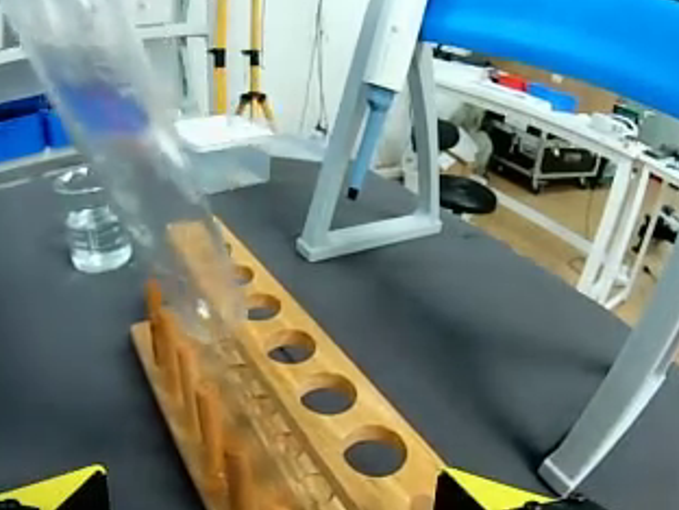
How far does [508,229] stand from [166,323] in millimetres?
2526

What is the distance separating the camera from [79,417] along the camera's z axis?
0.233m

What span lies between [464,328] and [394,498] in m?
0.238

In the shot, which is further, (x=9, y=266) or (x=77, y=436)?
(x=9, y=266)

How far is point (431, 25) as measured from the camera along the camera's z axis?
0.305 metres

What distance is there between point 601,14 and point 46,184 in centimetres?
66.9

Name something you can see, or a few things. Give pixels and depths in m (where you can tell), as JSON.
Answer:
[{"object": "pipette", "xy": [368, 55], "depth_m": 0.320}, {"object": "wooden rack", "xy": [225, 273]}, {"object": "blue stand", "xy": [582, 33], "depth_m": 0.218}, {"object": "beaker", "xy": [92, 225]}]

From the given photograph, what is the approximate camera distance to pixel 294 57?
7.921ft

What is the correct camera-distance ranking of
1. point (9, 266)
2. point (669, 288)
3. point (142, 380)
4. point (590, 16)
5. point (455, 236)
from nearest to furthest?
point (669, 288), point (590, 16), point (142, 380), point (9, 266), point (455, 236)

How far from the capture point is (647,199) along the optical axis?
3547 mm

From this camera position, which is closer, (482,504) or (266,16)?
(482,504)

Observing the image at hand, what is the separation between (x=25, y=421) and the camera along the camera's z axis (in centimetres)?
22.1

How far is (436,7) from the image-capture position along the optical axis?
30.2 cm

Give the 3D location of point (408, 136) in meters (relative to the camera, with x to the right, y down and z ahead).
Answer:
(0.469, -0.798, 3.001)

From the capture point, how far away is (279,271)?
0.398 m

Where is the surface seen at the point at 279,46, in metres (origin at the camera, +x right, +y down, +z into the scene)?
(-0.292, -1.150, 2.333)

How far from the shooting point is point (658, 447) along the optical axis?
9.87 inches

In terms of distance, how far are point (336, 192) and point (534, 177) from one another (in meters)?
3.033
